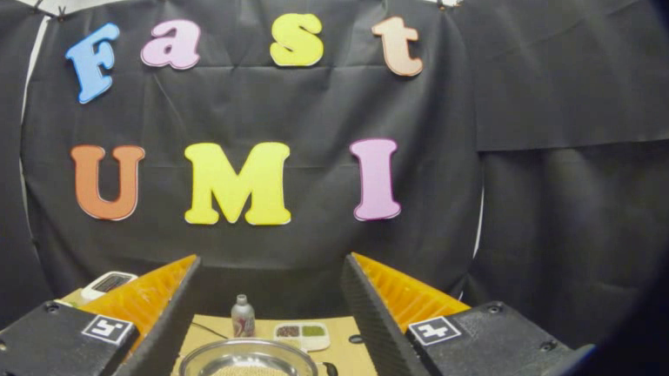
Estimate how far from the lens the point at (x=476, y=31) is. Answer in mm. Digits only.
937
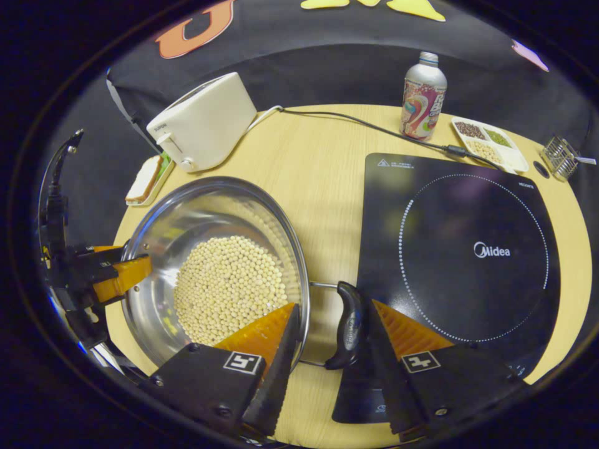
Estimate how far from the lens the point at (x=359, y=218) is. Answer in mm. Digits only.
236
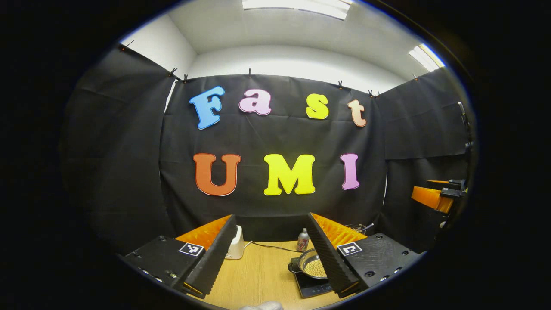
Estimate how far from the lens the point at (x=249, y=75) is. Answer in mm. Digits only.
922
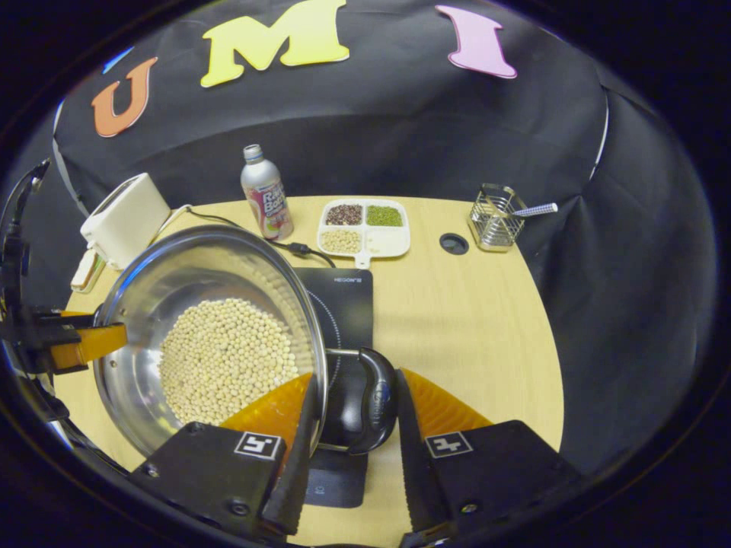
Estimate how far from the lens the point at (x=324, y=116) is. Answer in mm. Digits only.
437
